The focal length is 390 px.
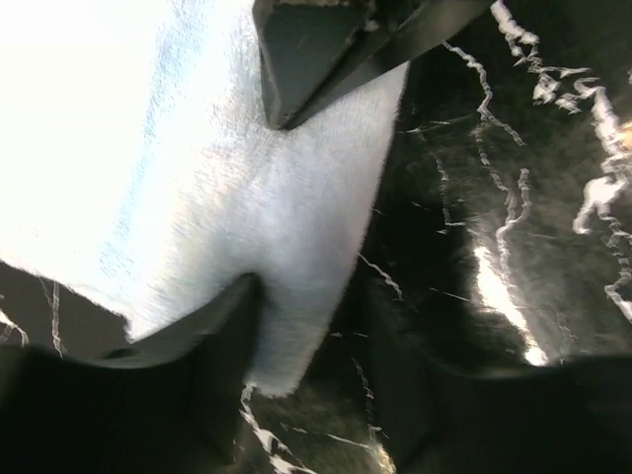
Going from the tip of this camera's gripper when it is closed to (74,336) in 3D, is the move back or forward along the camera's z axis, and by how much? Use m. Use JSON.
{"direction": "forward", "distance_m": 0.044}

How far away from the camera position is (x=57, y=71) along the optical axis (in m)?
0.170

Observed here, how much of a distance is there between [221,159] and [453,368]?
11.4cm

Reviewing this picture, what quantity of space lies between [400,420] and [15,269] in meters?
0.214

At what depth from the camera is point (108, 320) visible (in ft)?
0.615

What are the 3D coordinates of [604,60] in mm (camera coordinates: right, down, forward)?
(99, -62, 132)

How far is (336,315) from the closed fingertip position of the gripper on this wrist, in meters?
0.017

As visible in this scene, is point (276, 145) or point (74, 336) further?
point (74, 336)

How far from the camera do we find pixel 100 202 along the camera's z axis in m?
0.165

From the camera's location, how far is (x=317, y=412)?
159 mm

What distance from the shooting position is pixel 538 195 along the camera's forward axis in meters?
0.137

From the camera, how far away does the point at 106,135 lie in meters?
0.163

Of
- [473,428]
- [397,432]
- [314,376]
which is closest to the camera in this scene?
[473,428]

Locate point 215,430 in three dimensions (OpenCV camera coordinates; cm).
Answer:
(-2.3, 4.2, 8.5)

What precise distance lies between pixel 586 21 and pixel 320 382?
0.166 metres

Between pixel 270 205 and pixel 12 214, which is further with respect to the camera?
pixel 12 214

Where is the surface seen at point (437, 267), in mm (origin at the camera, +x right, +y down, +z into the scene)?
(46, 10, 147)

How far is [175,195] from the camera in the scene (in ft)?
0.500

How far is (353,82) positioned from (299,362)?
0.351 feet

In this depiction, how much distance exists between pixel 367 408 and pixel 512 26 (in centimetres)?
15.5

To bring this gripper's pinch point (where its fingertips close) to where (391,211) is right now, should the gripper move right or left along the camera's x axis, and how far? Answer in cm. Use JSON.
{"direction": "right", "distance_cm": 3.1}

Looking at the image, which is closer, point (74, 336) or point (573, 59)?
point (573, 59)

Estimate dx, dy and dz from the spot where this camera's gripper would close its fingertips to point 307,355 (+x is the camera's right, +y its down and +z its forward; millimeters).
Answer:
(-2, 28, 8)

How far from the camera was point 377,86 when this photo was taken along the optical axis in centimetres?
13.3

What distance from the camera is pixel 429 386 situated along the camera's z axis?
0.071 metres

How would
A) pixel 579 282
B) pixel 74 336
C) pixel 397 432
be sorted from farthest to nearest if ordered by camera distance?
1. pixel 74 336
2. pixel 579 282
3. pixel 397 432
